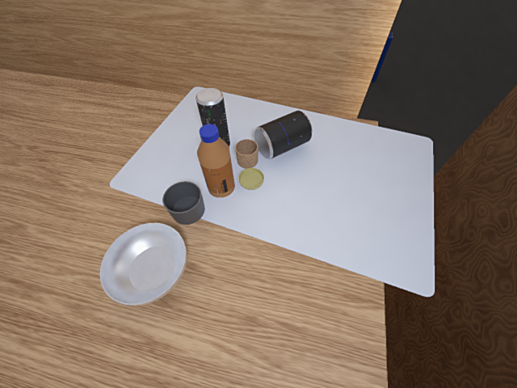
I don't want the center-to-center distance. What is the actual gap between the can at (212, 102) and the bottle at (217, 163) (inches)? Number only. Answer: 2.6
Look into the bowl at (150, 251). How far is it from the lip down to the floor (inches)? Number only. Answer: 1.5
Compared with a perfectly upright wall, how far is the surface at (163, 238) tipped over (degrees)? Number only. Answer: 49
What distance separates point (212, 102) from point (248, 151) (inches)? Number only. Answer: 5.5
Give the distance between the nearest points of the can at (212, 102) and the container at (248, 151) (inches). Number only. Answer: 1.3
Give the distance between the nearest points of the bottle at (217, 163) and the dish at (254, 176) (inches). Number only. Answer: 0.3
